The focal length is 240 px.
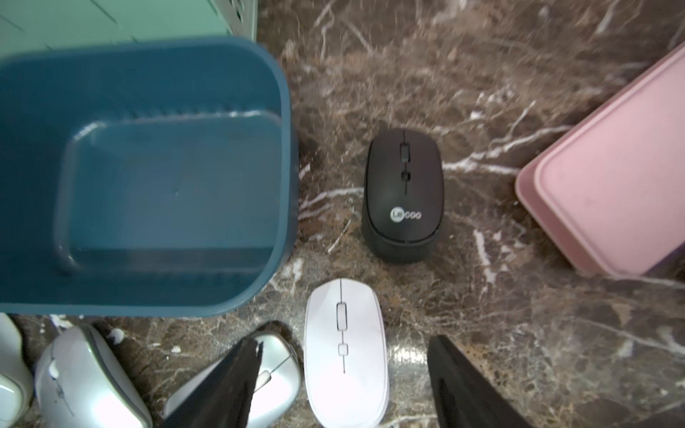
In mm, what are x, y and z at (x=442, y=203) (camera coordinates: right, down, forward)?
(73, -7, 170)

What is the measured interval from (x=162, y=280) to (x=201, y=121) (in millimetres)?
135

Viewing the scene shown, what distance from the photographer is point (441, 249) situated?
0.625 ft

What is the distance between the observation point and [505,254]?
18.6 centimetres

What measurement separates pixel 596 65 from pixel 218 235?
34.3 centimetres

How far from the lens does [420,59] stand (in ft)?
0.692

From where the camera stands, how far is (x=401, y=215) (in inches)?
6.51

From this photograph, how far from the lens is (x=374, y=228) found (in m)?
0.170

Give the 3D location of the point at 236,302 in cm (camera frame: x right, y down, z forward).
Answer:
(-5.7, 4.5, 13.3)

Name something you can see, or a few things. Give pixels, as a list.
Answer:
- storage box (148, 293)

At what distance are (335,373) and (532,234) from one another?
0.177 meters

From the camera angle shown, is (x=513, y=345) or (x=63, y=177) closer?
(x=513, y=345)

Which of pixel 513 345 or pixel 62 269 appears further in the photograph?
pixel 62 269

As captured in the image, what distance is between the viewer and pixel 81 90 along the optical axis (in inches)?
7.73

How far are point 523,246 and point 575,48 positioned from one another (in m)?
0.163

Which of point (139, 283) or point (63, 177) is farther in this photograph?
point (63, 177)

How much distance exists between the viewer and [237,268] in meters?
0.202

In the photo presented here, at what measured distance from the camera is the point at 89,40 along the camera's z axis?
195 millimetres
